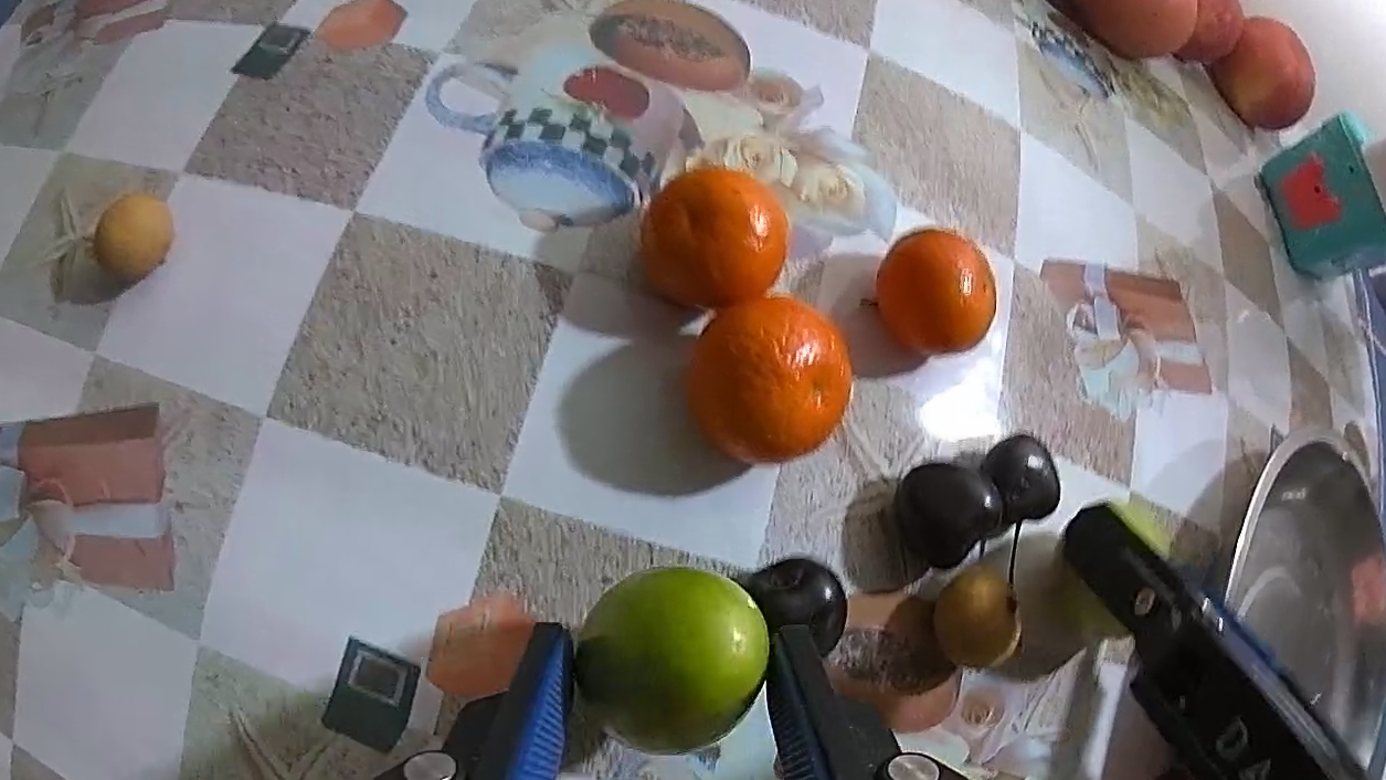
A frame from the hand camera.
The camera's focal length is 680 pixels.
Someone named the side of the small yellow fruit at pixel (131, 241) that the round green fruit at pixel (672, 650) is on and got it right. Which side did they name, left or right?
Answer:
right
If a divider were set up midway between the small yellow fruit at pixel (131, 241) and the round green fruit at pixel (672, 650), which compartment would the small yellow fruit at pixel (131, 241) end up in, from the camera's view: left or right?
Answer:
left
